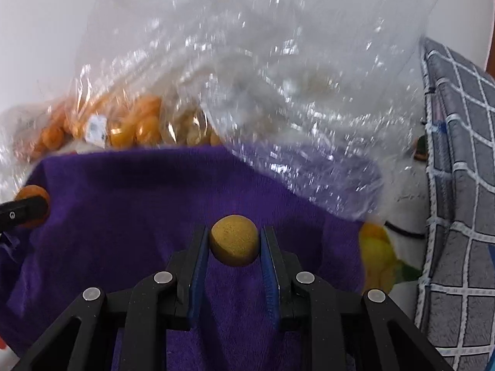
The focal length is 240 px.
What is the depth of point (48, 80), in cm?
33.8
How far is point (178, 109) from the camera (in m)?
0.23
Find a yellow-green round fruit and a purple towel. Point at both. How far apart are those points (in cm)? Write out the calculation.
Yellow-green round fruit: pixel (234, 237), depth ~ 10.9 cm
Purple towel: pixel (123, 209), depth ~ 19.9 cm
Offset across the image ~ 10.1 cm
Depth offset = 19.9 - 10.9 = 9.0 cm
Straight-line distance = sqrt(offset across the image**2 + depth offset**2) = sqrt(10.1**2 + 9.0**2) = 13.5 cm
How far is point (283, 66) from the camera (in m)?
0.17
